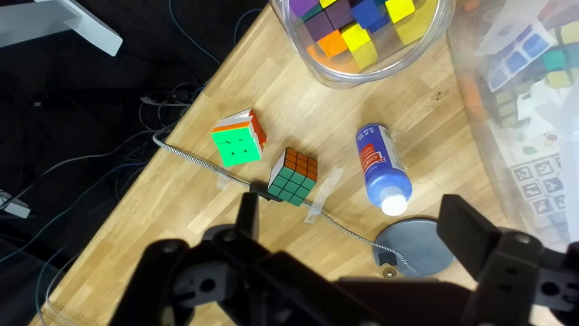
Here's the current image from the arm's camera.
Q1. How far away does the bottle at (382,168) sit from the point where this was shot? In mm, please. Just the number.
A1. 380

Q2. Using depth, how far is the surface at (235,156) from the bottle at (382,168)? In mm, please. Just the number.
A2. 203

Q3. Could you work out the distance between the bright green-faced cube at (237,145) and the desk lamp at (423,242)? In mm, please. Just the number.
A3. 364

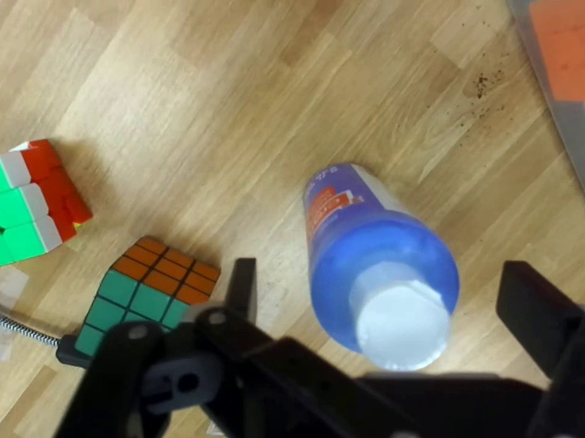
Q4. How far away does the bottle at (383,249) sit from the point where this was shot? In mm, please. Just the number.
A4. 136

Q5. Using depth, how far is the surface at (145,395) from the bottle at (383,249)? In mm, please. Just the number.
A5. 77

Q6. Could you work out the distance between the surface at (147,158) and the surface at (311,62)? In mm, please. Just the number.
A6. 113

